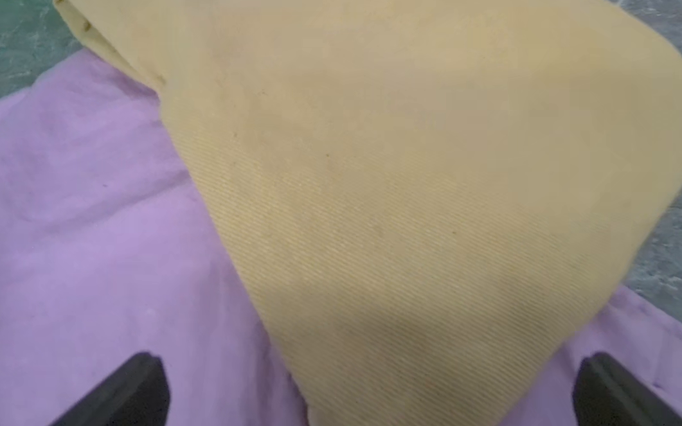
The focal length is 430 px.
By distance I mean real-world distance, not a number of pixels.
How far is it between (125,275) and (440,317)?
0.124m

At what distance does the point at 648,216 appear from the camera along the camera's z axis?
0.177 metres

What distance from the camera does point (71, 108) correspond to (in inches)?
8.50

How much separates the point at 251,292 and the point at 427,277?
63 millimetres

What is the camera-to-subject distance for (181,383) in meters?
0.165

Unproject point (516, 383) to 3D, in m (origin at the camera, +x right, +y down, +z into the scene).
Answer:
(0.058, 0.051, 0.150)

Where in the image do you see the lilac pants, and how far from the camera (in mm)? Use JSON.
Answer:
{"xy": [14, 260], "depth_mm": 183}

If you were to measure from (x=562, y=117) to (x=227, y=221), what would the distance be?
0.155 metres

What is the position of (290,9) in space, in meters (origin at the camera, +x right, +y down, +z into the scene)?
(-0.028, -0.107, 0.230)

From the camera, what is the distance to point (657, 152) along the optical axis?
7.46 inches

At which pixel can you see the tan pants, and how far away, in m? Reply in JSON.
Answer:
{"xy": [382, 127], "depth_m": 0.189}

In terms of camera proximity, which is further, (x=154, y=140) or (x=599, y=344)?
(x=154, y=140)

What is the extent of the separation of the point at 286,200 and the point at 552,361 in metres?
0.113

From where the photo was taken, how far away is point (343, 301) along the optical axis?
16.0 cm

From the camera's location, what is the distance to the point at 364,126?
0.189 m

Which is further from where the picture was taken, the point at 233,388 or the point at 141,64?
the point at 141,64

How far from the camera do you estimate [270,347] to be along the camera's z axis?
170mm

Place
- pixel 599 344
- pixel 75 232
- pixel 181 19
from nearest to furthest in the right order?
pixel 599 344, pixel 75 232, pixel 181 19

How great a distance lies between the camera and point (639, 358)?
0.512ft
